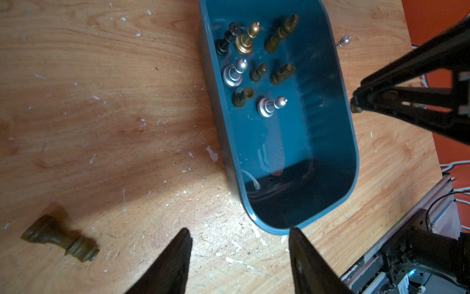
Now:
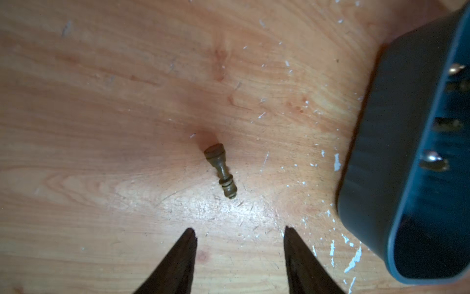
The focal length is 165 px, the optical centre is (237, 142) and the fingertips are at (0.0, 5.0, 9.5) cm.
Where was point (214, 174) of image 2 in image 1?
[60, 247]
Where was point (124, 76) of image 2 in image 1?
out of view
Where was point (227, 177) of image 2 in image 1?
[70, 243]
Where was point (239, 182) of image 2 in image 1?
[102, 236]
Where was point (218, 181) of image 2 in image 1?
[66, 252]
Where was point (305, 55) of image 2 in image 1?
[115, 80]
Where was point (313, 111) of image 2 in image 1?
[156, 124]
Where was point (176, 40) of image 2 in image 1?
out of view
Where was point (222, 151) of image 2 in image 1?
[39, 225]
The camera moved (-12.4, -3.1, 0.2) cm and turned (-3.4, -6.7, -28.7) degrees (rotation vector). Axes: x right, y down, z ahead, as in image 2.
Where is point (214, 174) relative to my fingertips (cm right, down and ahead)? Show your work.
In image 1: (60, 247)
Lens distortion: small
Corrected for the turn = (60, 247) rotated by (3.4, 6.7, 28.7) degrees = (78, 144)
Parallax in x = 78 - 214 = -136 px
Pixels from centre = 78 - 237 = -159 px
Depth = (focal length * move right - pixels from centre * move ahead) / parallax = (165 * (-12.4) - (-159) * 0.2) / (-136) = (-2046 - (-31.8)) / (-136) = -2014.2 / (-136) = 14.8 cm
Right of the camera = (x - centre x) * depth / focal length = (214 - 237) * 14.8 / 165 = -2.1 cm
Down from the camera = (y - centre y) * depth / focal length = (174 - 142) * 14.8 / 165 = 2.9 cm
Offset = (right, down, depth) - fingertips = (-2.1, 2.9, 14.8) - (0.0, 5.0, 9.5) = (-2.1, -2.1, 5.3) cm
Would the fingertips close on that exact spot? no
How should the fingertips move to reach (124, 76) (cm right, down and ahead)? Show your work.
In image 1: out of view, so can't triangulate
Depth ≈ 12.2 cm
Right of the camera ≈ -8.4 cm
Down from the camera ≈ -4.6 cm
Offset = (right, down, depth) - fingertips = (-8.4, -4.6, 12.2) - (0.0, 5.0, 9.5) = (-8.4, -9.6, 2.7) cm
Would the fingertips close on that exact spot? no
